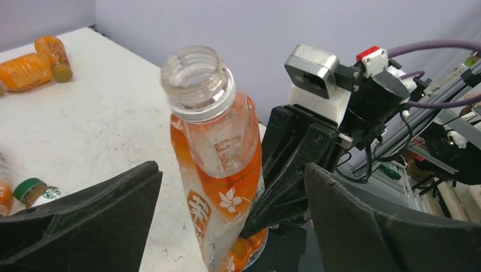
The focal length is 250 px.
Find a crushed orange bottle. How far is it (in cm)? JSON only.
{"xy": [25, 72], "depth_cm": 52.3}
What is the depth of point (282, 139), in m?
0.243
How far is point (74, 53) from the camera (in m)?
0.688
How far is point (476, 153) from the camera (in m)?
1.143
